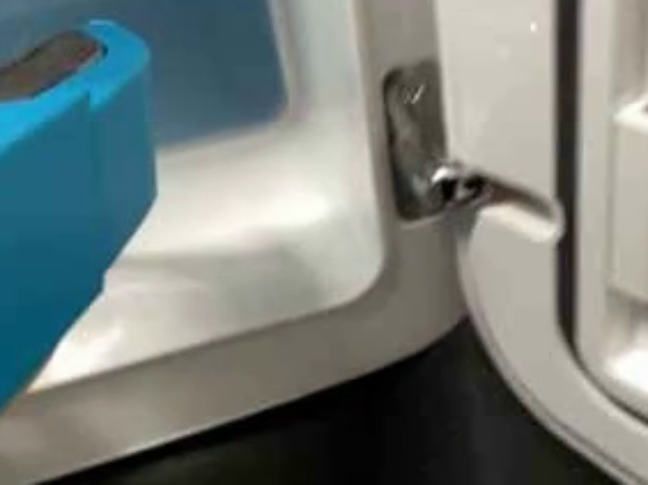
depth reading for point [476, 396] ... 22.1cm
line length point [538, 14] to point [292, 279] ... 9.2cm
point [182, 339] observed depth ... 21.3cm
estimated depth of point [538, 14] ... 15.3cm
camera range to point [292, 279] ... 22.4cm
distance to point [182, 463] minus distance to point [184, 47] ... -5.7cm
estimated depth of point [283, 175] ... 25.6cm
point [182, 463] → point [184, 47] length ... 11.8cm
